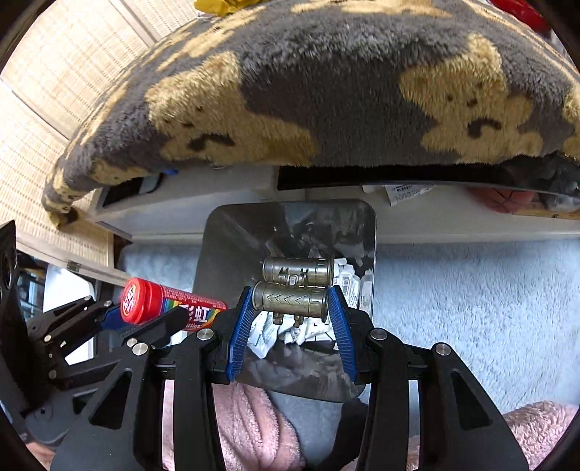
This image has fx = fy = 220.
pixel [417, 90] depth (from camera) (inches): 3
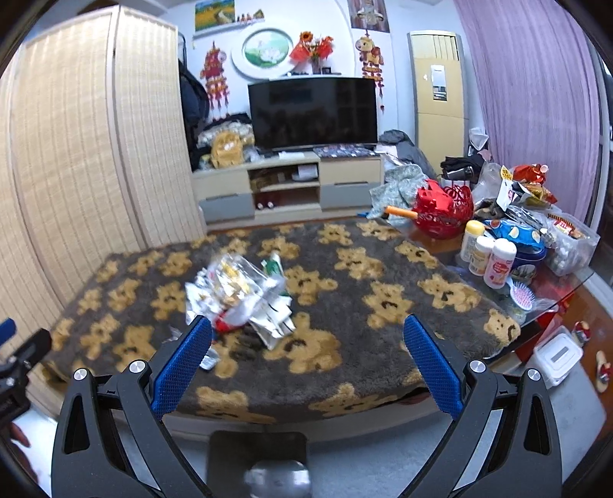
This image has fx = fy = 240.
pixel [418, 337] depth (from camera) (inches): 4
